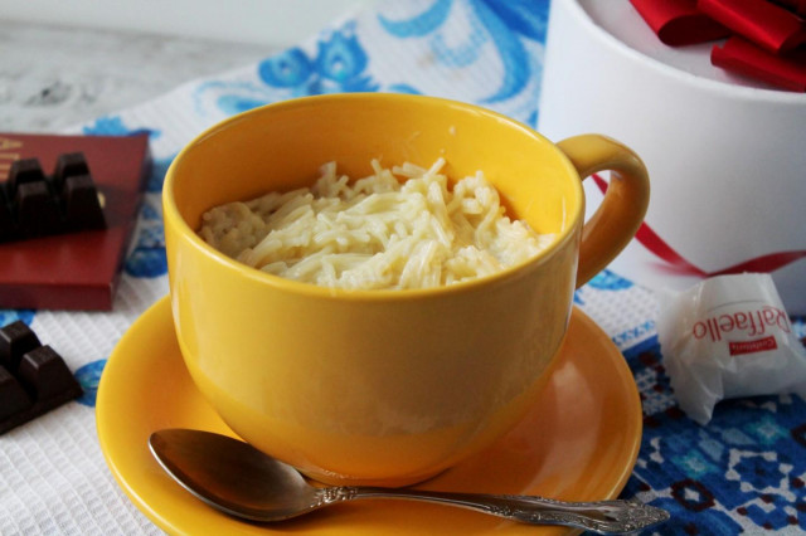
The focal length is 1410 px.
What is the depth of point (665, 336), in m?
0.480
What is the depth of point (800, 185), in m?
0.475
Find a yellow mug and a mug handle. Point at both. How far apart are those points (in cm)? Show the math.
Yellow mug: pixel (385, 342), depth ≈ 35.5 cm
Mug handle: pixel (613, 203), depth ≈ 43.1 cm
Offset in the image plane ≈ 7.9 cm
Depth offset = 43.1 − 35.5 = 7.6 cm
Straight-line distance = √(offset in the image plane² + depth offset²) = √(7.9² + 7.6²) = 11.0 cm
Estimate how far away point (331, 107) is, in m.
0.431
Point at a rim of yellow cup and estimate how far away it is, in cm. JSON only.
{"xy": [367, 293], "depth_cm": 34.8}
